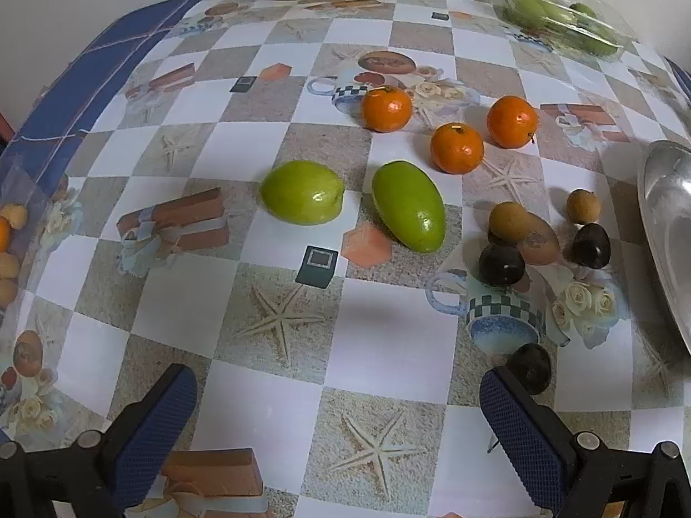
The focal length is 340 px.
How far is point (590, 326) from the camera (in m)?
0.168
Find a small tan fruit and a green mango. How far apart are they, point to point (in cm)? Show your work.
Small tan fruit: at (584, 207), depth ≈ 18.0 cm
Green mango: at (407, 200), depth ≈ 17.9 cm
Gap in the image plane ≈ 12.5 cm
Depth gap = 18.0 − 17.9 = 0.1 cm
Straight-line distance = √(gap in the image plane² + depth gap²) = √(12.5² + 0.1²) = 12.5 cm
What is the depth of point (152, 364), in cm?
18.4
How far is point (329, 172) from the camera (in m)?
0.193
